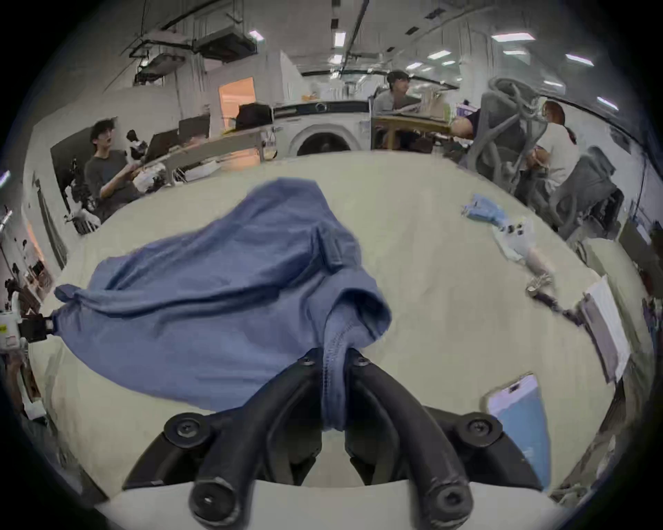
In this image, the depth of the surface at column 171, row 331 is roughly 149 millimeters.
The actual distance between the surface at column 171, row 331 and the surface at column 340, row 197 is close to 377 millimeters.
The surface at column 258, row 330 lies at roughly 152 millimeters from the camera.
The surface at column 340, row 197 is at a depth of 402 millimeters.
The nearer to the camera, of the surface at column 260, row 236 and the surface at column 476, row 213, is the surface at column 260, row 236.
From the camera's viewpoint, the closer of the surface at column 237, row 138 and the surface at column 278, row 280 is the surface at column 278, row 280.
